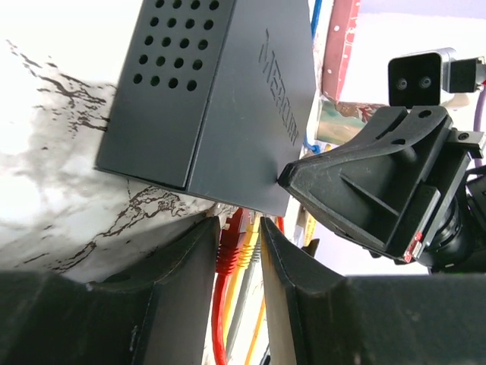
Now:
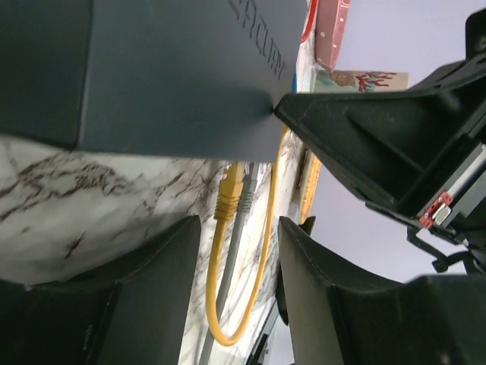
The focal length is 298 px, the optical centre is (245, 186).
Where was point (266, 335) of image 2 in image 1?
[269, 356]
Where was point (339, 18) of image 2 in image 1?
[344, 55]
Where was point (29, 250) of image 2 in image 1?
[128, 257]
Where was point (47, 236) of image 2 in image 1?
[138, 246]
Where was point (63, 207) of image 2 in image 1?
[149, 225]
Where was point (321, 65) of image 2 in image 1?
[327, 97]
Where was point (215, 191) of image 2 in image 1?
hidden
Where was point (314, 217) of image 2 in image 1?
[318, 240]
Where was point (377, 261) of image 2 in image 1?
hidden
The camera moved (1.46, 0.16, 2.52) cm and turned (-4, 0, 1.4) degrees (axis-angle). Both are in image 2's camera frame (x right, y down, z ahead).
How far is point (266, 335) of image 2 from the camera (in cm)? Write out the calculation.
Same point in image 1: (269, 356)
Lens distortion: small
Corrected for the turn = (269, 356) rotated by (4, 0, -1.4) degrees = (272, 329)
Disparity in x = 272 - 266 = 6 px, too small to triangulate
Depth ≈ 57.9 cm
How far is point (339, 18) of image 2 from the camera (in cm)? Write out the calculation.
Same point in image 1: (344, 55)
Lens distortion: small
Corrected for the turn = (344, 55) rotated by (4, 0, -1.4) degrees = (344, 27)
Disparity in y = 27 - 18 = 9 px, too small to triangulate
Depth ≈ 47.7 cm
